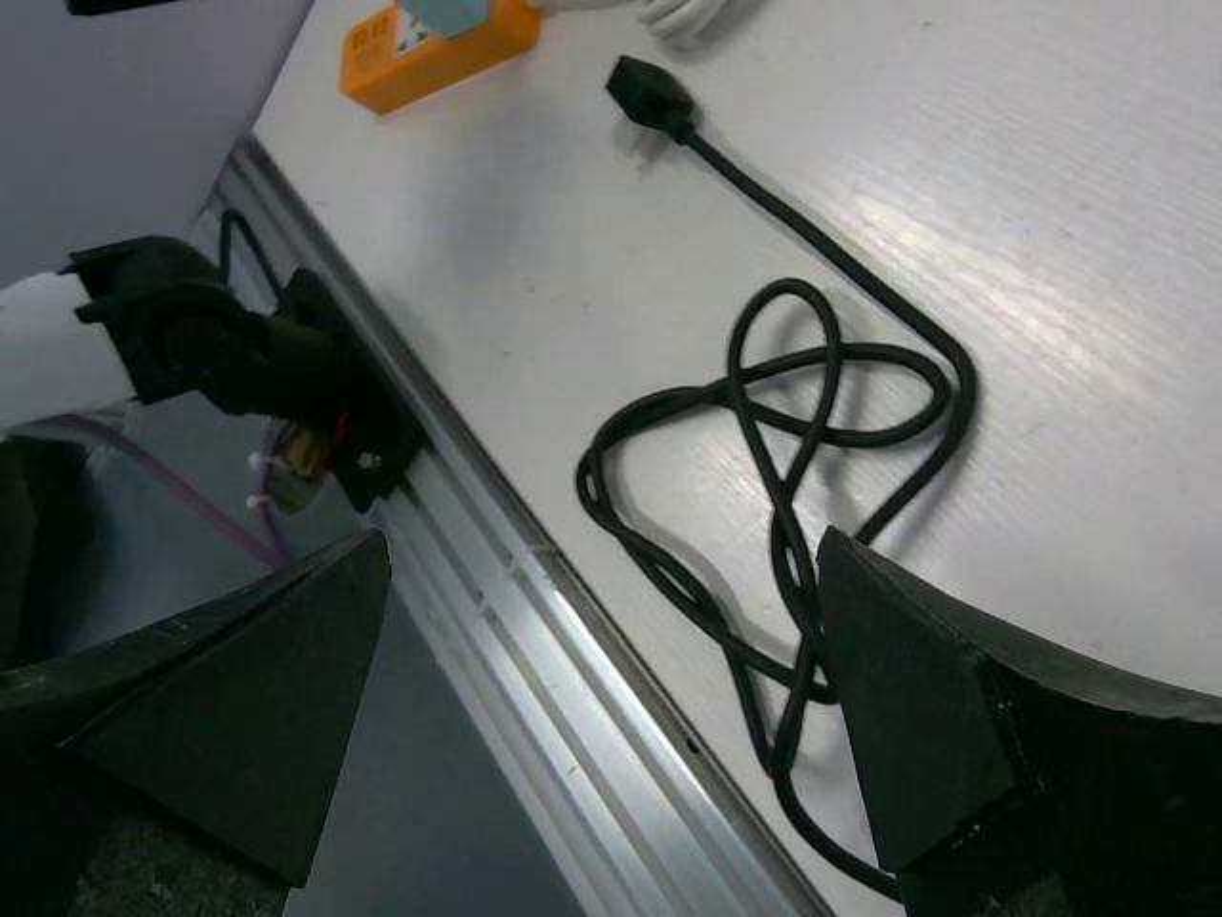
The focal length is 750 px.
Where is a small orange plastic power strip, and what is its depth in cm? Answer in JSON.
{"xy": [396, 62], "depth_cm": 46.9}
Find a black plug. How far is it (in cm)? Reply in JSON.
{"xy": [652, 96], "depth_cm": 34.4}
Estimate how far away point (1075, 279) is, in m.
0.26
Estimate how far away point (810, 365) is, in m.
0.30
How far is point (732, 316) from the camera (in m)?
0.34
